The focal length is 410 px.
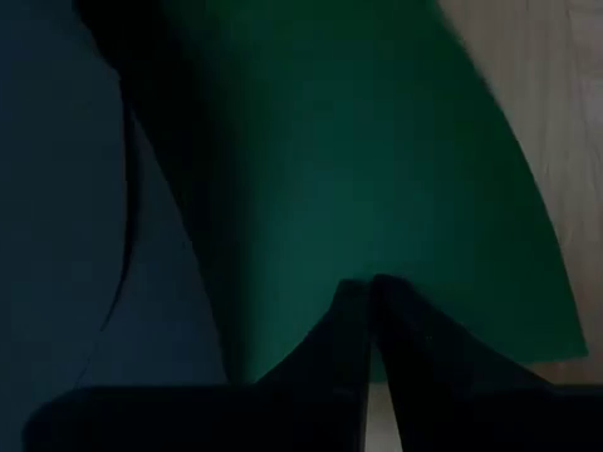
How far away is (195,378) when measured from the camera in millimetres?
121

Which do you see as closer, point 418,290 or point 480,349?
point 480,349

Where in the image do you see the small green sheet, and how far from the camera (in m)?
(358, 176), 0.113 m

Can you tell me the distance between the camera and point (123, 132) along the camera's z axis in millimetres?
114

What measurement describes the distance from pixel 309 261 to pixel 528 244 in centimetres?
5.9

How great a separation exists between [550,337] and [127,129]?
0.412ft

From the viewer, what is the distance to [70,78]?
11.8 centimetres

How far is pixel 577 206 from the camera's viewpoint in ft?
0.33

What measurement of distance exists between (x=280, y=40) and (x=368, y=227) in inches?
2.33

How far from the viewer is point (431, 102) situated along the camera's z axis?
0.362ft

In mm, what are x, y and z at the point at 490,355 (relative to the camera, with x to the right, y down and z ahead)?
(30, 21, 63)

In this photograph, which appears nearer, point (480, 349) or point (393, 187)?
point (480, 349)

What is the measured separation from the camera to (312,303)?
0.378 feet

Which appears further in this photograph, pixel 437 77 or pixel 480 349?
pixel 437 77

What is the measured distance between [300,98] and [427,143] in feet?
0.12

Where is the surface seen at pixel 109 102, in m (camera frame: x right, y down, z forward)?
(-0.052, -0.034, 0.115)

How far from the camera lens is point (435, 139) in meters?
0.11

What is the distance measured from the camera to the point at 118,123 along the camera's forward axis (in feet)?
0.38
